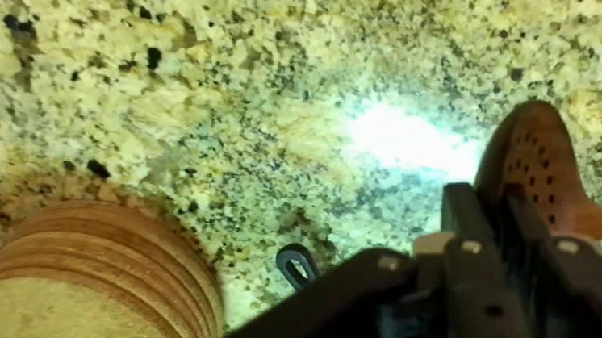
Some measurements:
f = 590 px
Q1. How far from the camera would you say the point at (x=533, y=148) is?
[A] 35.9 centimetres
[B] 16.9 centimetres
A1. B

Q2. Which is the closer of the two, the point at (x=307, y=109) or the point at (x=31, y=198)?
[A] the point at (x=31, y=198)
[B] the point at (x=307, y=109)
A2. B

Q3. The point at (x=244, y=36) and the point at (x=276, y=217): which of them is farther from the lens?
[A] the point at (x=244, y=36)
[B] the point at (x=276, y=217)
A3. B

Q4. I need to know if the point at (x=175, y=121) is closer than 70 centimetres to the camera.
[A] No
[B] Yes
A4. B

